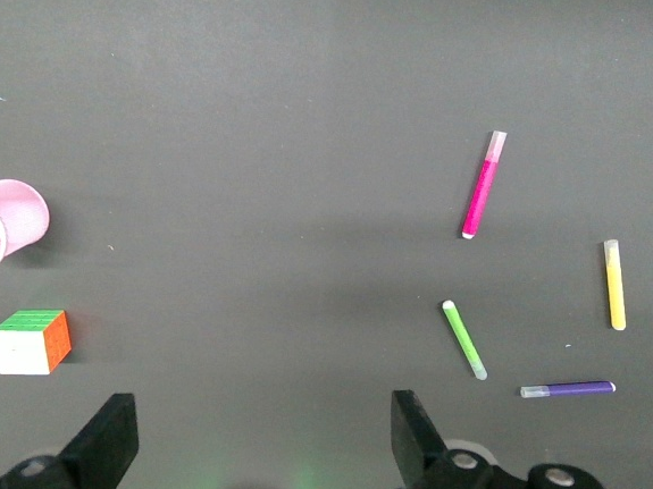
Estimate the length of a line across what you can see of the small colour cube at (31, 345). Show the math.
Physical size ≈ 8.1 cm
Opposite edges: (31, 310), (31, 373)
Size in the image = 373 − 310 = 63 px
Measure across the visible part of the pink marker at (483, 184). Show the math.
Physical size ≈ 13.2 cm
Opposite edges: (467, 239), (500, 131)
Size in the image = √((500 − 467)² + (239 − 131)²) = 113 px
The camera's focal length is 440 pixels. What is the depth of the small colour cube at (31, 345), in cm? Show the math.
Distance = focal length × physical size / size in the image = 440 × 8.1 / 63 = 56.6 cm
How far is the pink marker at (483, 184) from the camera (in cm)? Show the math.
Distance = focal length × physical size / size in the image = 440 × 13.2 / 113 = 51.4 cm
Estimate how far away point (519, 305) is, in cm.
58.9
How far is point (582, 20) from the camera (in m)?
0.481
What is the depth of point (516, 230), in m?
0.555
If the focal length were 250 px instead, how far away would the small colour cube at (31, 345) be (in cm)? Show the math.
Distance = focal length × physical size / size in the image = 250 × 8.1 / 63 = 32.1 cm
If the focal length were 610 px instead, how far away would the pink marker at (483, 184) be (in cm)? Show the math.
Distance = focal length × physical size / size in the image = 610 × 13.2 / 113 = 71.3 cm
